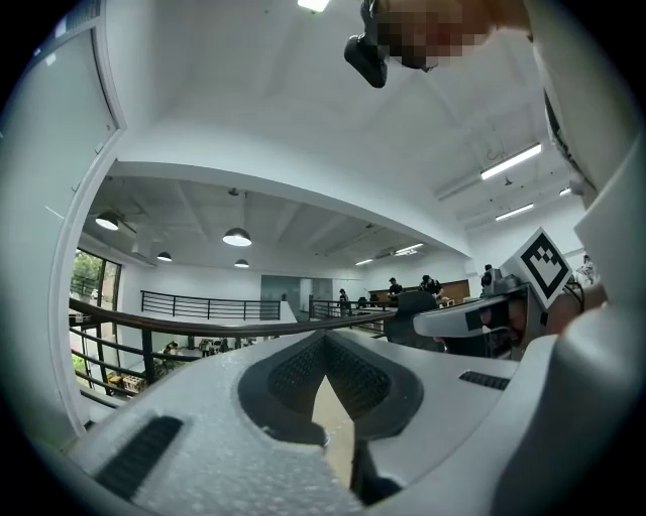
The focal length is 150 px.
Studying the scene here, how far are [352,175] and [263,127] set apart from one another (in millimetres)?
1215

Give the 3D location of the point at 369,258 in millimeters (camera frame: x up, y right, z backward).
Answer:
(-90, 2330, -7513)

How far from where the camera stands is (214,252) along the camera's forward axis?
556.6 centimetres

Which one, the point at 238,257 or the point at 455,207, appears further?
the point at 238,257

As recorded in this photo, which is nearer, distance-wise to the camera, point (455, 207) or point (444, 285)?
point (455, 207)

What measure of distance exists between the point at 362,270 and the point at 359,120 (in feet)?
24.868

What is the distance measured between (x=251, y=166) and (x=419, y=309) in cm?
183.4

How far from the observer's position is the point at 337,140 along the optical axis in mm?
1853

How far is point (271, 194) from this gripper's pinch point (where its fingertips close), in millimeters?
1536

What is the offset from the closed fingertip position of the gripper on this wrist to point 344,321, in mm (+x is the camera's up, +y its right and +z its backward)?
(-546, 183, -1212)

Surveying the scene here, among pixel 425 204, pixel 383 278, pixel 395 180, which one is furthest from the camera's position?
pixel 383 278

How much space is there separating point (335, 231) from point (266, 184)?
4.498 m

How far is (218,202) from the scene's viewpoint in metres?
3.583

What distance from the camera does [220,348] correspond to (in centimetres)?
659.2

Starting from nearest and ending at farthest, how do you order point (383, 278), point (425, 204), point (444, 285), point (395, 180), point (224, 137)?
point (224, 137) < point (395, 180) < point (425, 204) < point (444, 285) < point (383, 278)

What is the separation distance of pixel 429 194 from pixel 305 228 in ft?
13.476

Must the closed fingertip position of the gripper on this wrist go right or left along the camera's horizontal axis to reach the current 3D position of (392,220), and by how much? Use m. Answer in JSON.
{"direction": "right", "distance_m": 0.932}

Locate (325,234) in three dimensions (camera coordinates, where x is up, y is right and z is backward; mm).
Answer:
(862, 65, -5781)

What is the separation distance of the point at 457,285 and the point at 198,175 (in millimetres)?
7928

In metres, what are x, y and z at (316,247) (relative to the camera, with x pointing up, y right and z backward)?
(0.440, -0.348, -7.126)

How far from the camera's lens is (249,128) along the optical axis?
1263 mm

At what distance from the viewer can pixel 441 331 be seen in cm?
11.7

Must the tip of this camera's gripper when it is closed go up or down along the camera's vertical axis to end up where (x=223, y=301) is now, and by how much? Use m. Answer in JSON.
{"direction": "down", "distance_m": 1.855}

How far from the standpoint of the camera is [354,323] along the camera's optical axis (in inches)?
54.01

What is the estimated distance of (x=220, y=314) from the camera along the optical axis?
5367 mm

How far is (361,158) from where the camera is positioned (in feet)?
6.622

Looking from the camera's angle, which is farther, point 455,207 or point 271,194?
point 455,207
